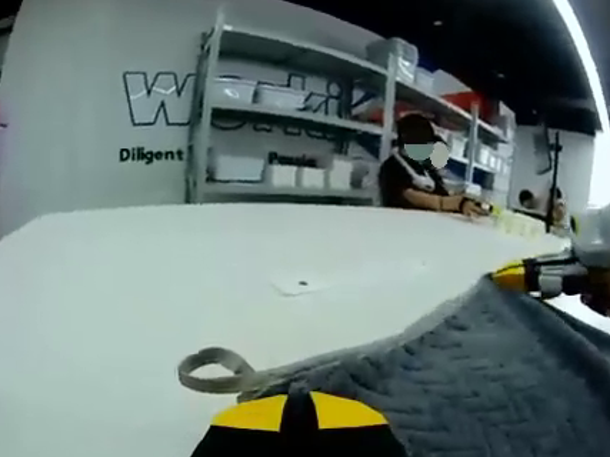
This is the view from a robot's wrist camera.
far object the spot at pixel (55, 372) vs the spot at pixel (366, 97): The spot at pixel (366, 97).
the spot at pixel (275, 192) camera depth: 2.3 m.
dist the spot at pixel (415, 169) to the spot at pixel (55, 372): 1.7 m.
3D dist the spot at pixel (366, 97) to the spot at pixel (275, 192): 1.6 m.
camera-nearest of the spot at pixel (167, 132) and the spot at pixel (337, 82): The spot at pixel (167, 132).
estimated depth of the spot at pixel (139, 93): 2.0 m.
